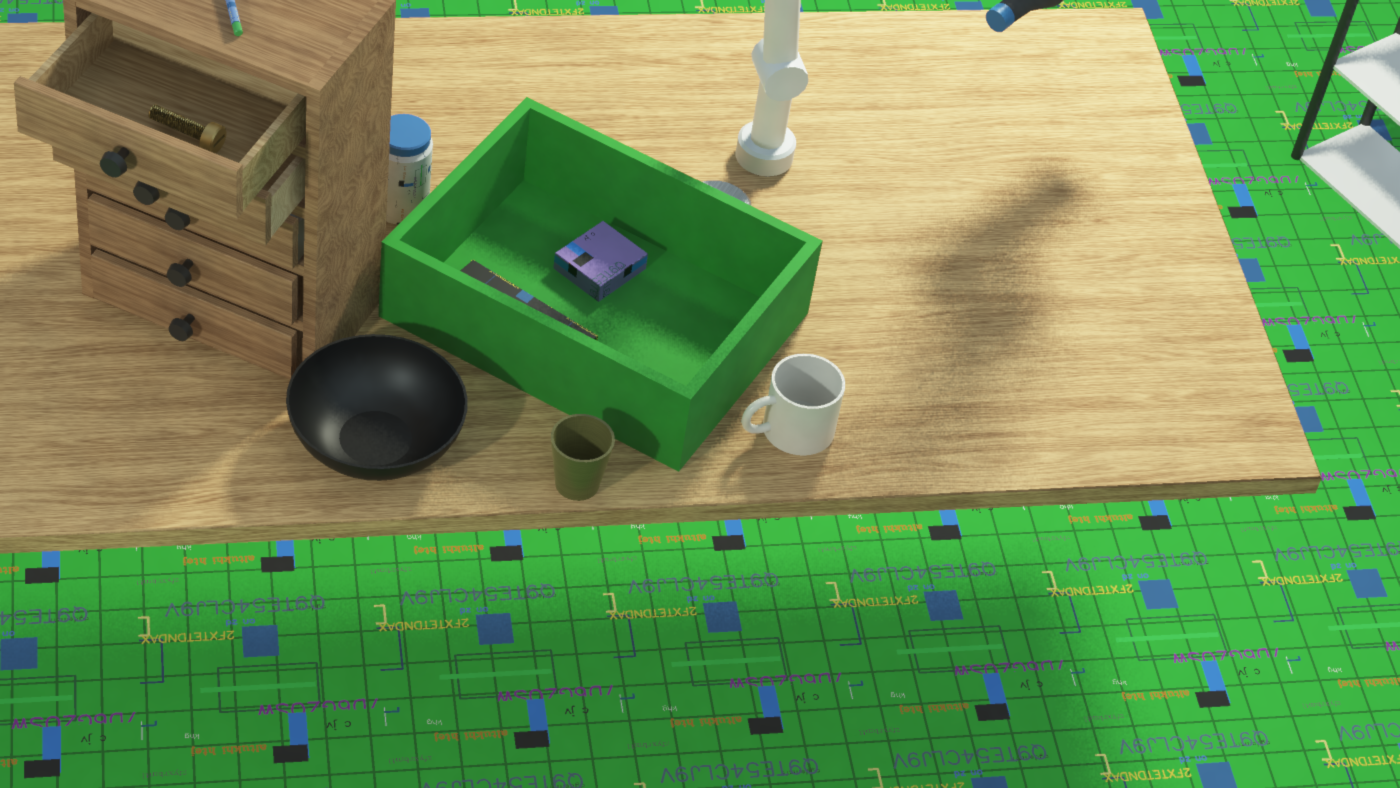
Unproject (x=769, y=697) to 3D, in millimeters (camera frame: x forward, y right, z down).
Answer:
(4017, 97, 423)

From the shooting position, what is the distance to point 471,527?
123.02 inches

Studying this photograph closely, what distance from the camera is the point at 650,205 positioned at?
3.38 meters

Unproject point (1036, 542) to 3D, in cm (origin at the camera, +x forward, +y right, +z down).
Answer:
(426.3, 49.7, 21.9)

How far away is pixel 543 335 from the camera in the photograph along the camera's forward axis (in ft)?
10.36

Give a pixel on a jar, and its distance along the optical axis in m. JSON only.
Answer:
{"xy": [408, 165], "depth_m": 3.316}

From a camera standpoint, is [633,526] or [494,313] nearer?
[494,313]

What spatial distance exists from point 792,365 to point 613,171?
0.34 m

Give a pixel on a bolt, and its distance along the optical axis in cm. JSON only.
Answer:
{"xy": [206, 134], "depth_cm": 289.9}

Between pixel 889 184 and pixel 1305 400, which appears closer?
pixel 889 184

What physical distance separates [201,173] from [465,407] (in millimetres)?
438

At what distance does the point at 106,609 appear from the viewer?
3.99 m

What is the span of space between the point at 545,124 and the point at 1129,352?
73.6 centimetres

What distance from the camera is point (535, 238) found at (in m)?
3.40

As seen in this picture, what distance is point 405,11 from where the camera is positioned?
16.082 ft

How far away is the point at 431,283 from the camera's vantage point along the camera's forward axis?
10.509 feet

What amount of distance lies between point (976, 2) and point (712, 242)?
186.5cm

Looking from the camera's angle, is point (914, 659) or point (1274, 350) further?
point (1274, 350)

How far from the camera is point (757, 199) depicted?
3.49 m
